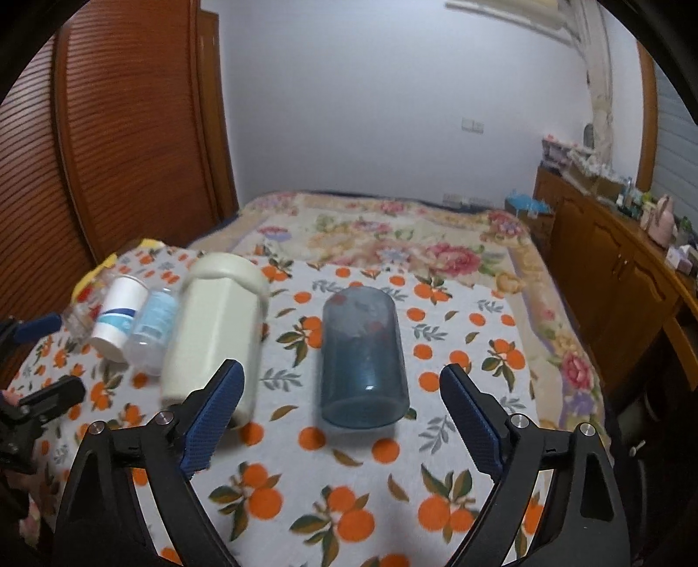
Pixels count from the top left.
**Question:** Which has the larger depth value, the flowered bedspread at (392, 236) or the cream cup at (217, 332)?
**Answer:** The flowered bedspread is more distant.

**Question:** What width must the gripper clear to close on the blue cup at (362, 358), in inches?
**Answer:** Roughly 2.4 inches.

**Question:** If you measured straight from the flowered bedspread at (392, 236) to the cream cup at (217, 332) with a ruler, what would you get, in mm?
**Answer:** approx 904 millimeters

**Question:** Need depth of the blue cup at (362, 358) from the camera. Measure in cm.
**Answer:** Close to 17.4 centimeters.

